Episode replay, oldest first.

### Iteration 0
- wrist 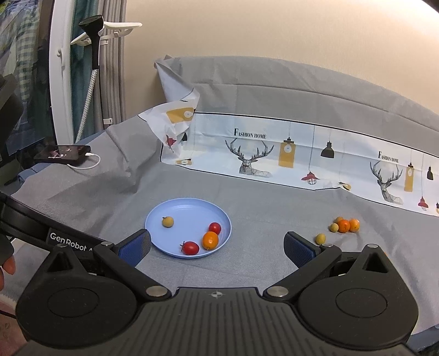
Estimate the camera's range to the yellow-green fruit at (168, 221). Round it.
about 45 cm


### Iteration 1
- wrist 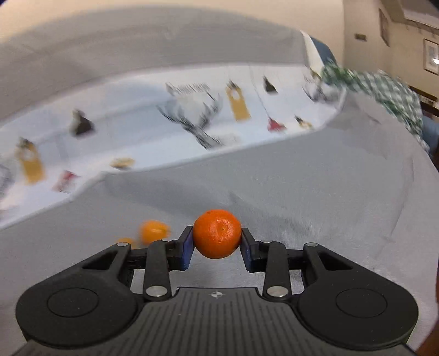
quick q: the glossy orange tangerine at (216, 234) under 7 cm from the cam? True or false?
false

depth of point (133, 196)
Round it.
about 31 cm

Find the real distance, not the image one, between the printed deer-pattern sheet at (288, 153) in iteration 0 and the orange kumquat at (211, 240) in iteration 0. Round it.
about 51 cm

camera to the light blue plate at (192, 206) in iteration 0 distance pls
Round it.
about 53 cm


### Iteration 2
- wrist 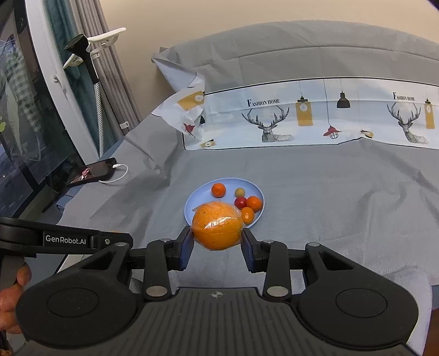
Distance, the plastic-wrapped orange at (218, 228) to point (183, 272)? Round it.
about 32 cm

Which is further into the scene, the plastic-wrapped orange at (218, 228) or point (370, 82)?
point (370, 82)

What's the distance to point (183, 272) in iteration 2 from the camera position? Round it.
about 39 cm

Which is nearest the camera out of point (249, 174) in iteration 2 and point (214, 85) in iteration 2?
point (249, 174) in iteration 2


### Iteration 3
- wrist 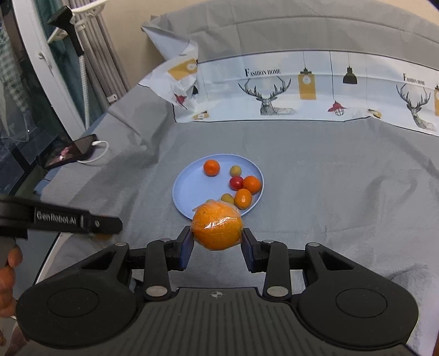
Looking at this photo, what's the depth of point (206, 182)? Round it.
about 46 cm

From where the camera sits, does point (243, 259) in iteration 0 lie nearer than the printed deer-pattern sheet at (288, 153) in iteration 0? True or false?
true

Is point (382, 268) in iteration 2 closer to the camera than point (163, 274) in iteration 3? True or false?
false

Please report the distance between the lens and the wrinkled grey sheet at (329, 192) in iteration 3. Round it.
about 38 cm

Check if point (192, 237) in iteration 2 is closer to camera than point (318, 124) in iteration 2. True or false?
true

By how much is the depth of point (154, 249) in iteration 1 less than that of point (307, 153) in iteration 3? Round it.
38 cm

